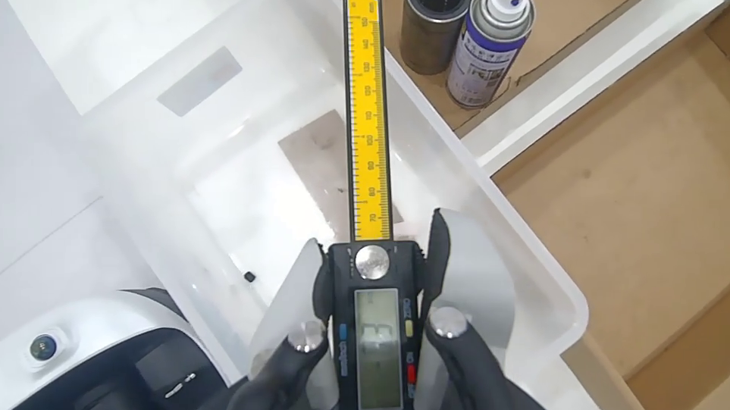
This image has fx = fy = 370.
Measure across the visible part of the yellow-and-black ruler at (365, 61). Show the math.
Physical size: about 1.4 cm
Edges: (346, 62), (383, 61)
Apparent size = sqrt((383 - 346)^2 + (62 - 61)^2) = 37 px
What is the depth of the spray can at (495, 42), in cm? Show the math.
Physical size: about 4.0 cm
Edges: (462, 29), (518, 52)
Apparent size = sqrt((518 - 462)^2 + (52 - 29)^2) = 61 px
Distance from the camera = focal length * physical size / apparent size = 370 * 4.0 / 61 = 24.3 cm
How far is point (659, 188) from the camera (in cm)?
31.5
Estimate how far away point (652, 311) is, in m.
0.306
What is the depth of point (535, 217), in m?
0.314
